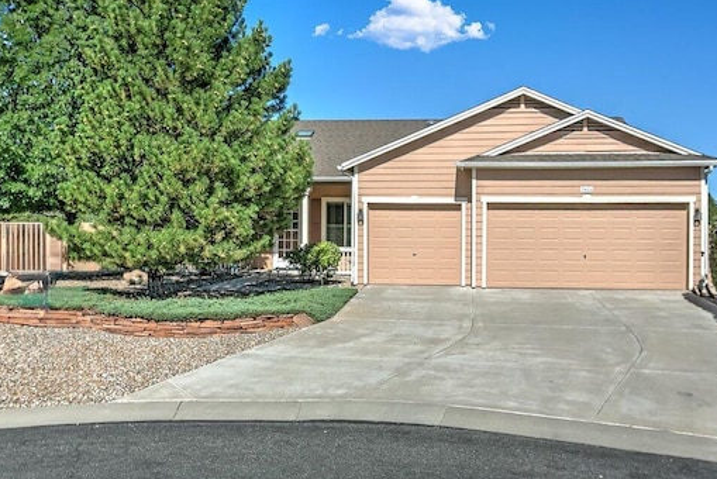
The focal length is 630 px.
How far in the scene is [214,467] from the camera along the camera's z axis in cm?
453

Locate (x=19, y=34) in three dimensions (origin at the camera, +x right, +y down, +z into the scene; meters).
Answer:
(-7.79, -4.70, 14.30)

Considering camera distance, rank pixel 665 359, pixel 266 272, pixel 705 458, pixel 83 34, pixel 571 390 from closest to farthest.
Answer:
1. pixel 705 458
2. pixel 571 390
3. pixel 665 359
4. pixel 83 34
5. pixel 266 272

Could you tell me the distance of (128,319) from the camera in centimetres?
943

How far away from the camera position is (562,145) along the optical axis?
15.0 metres

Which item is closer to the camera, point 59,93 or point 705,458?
point 705,458

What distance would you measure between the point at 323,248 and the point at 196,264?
206 inches

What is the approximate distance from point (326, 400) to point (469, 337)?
12.3ft

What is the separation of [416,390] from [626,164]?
9760 millimetres

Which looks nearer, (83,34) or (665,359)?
(665,359)

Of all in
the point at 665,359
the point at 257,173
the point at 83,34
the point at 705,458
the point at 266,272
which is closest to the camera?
the point at 705,458

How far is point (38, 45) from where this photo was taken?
561 inches

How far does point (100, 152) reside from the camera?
10846 mm

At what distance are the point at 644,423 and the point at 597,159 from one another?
384 inches

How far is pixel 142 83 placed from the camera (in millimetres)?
10974

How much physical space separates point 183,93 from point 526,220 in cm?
803

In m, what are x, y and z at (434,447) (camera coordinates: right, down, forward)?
(0.59, 1.61, 4.96)

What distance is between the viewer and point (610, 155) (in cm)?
1434

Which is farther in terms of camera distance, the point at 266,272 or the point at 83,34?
the point at 266,272

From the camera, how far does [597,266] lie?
14.2 m

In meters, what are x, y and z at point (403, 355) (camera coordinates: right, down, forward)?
(0.57, 1.47, 8.08)

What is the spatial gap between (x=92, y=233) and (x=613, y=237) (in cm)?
1086

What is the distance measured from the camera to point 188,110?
1089 cm
